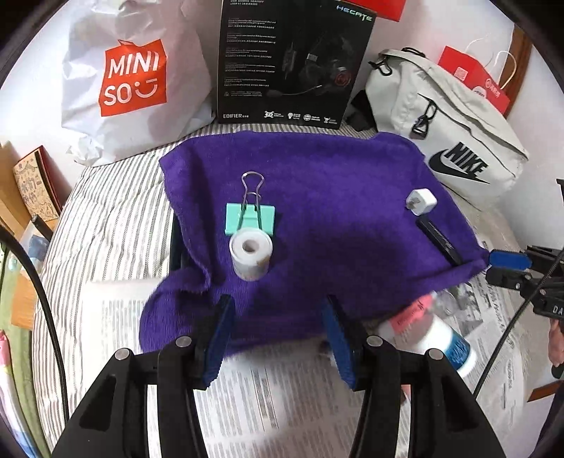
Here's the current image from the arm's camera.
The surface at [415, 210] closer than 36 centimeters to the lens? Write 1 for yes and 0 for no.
1

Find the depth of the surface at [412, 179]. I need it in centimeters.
~27.0 centimeters.

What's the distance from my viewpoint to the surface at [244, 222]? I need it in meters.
~0.181 meters.

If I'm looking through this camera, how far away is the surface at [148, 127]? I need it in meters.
~0.204 meters.

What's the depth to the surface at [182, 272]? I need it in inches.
~5.2 inches.

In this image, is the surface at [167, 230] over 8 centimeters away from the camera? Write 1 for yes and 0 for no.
1

